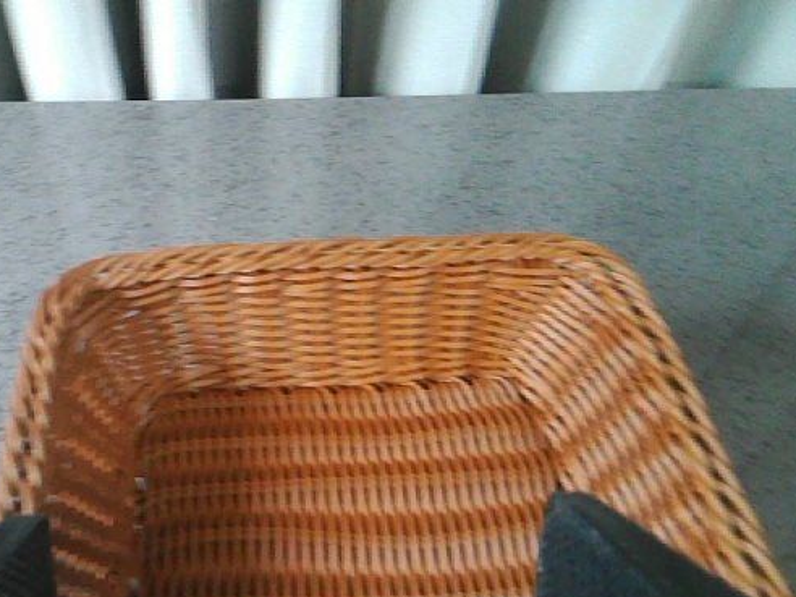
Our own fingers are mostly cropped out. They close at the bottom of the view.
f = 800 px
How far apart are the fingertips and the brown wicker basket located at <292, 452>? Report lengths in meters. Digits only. 0.213
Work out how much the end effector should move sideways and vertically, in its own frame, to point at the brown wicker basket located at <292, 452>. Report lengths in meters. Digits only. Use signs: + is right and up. [-0.007, -0.081]
